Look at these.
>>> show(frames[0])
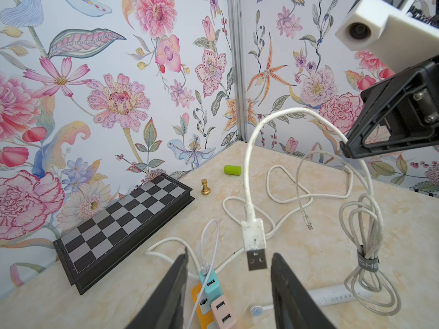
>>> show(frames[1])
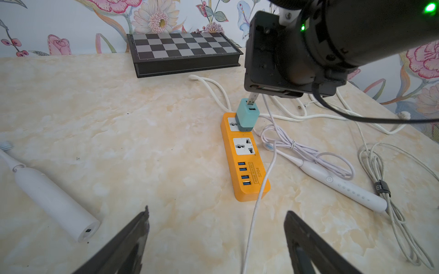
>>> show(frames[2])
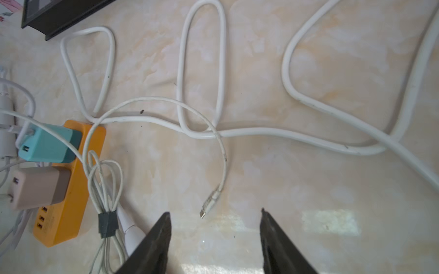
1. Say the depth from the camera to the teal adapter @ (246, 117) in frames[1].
Maybe 26.5 centimeters.
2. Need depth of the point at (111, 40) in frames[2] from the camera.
25.7 centimeters, roughly.
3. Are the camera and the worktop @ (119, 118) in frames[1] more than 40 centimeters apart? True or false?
false
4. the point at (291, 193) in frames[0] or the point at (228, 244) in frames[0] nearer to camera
The point at (228, 244) in frames[0] is closer.
